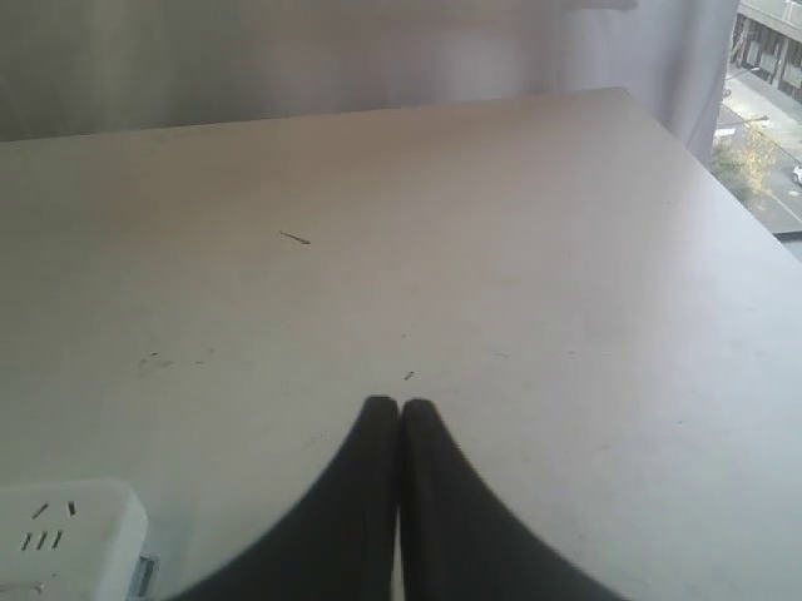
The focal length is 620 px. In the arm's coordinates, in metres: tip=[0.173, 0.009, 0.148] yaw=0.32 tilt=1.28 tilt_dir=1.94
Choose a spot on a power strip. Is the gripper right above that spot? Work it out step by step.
Power strip: pixel (63, 537)
Going straight down, the gripper lands: below the picture
Offset right in the picture ≈ -0.150 m
Offset up in the picture ≈ 0.058 m
Picture right, in the arm's axes = (cos(yaw), sin(yaw)) = (cos(0.32), sin(0.32)) = (0.949, 0.315)
Picture up, in the arm's axes = (-sin(yaw), cos(yaw)) = (-0.315, 0.949)
Move = offset right · picture right + offset up · picture up = -0.150 · (0.949, 0.315) + 0.058 · (-0.315, 0.949) = (-0.161, 0.008) m
Goal = tip + move = (0.173, 0.009) + (-0.161, 0.008) = (0.012, 0.017) m
Distance to move = √((-0.161)² + 0.008²) = 0.161 m
Lined up (within 0.02 m)? 0.161 ≥ 0.02, so no
